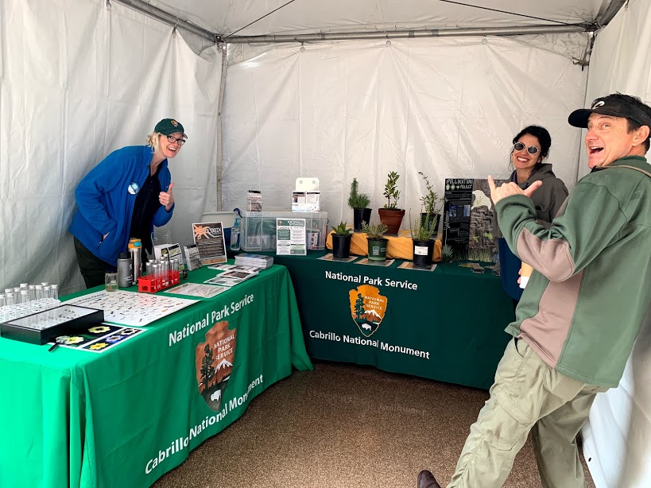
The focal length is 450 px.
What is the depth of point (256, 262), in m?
2.951
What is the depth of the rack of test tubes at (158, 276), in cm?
232.2
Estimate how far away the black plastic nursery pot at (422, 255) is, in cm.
298.8
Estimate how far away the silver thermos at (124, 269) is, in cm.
231.2
